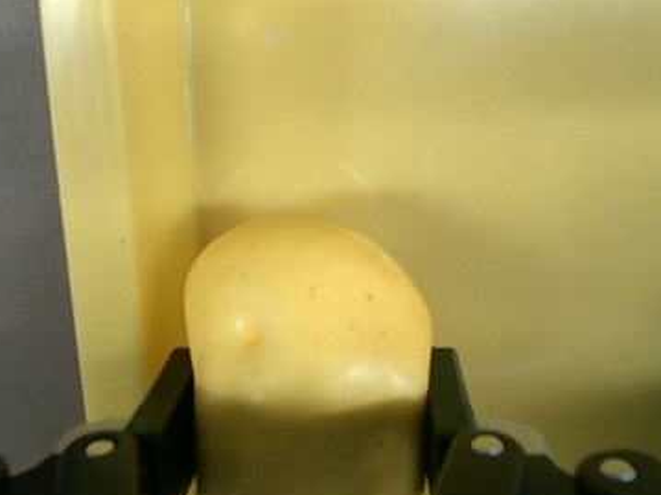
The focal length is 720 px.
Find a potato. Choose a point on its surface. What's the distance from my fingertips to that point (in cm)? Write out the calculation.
Where the fingertips would meet: pixel (314, 417), depth ≈ 16.4 cm
Potato: pixel (308, 332), depth ≈ 12.6 cm
Ahead = object depth − fingertip depth = 12.6 − 16.4 = -3.8 cm
Right of the fingertips ≈ 0.1 cm
Down from the fingertips ≈ -3.0 cm
Total distance = √(ahead² + right² + down²) = √((-3.8)² + 0.1² + (-3.0)²) = 4.8 cm
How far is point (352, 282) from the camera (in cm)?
13.5
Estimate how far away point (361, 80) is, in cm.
18.6
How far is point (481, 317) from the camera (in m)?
0.202
